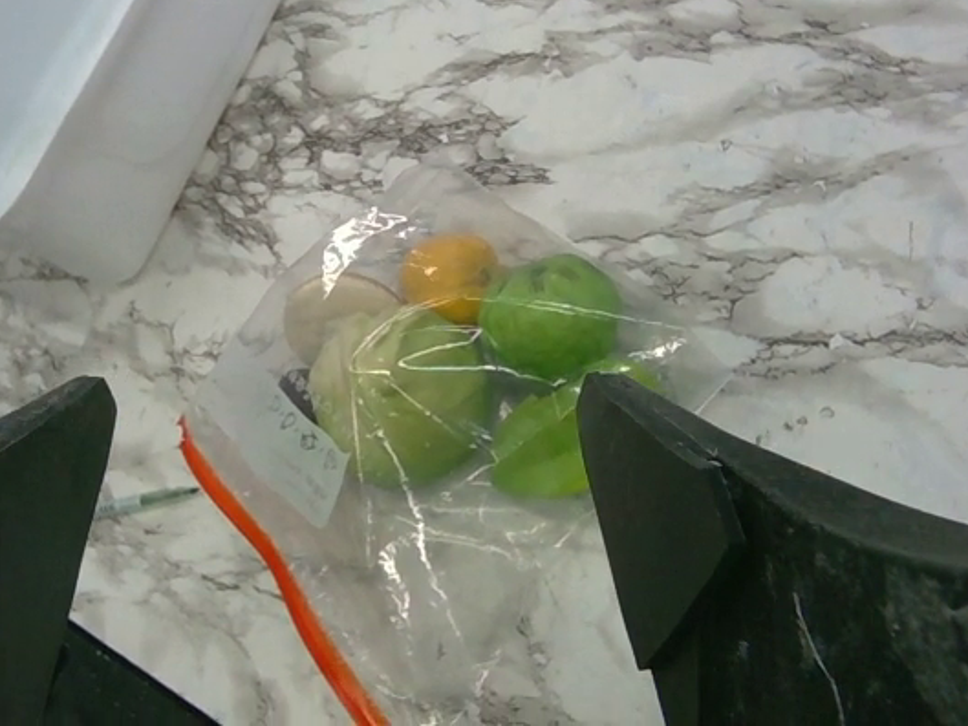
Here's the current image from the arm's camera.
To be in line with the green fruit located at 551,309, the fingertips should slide nine centimetres right.
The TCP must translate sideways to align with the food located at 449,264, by five centimetres right.
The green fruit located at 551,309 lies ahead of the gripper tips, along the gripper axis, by seventeen centimetres.
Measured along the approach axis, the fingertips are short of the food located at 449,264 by twenty-two centimetres.
